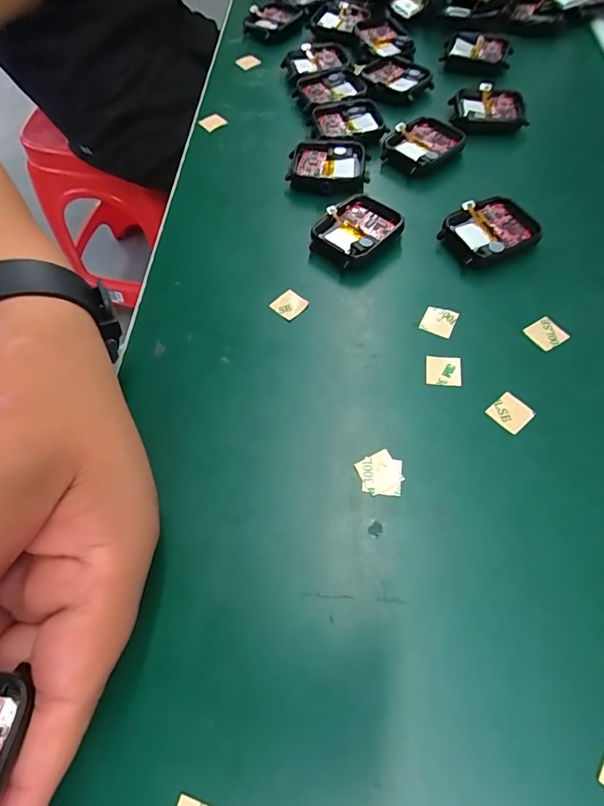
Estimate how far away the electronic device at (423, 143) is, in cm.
28.3
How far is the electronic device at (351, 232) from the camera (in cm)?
24.7
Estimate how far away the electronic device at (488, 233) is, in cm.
24.3
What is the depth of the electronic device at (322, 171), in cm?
27.4
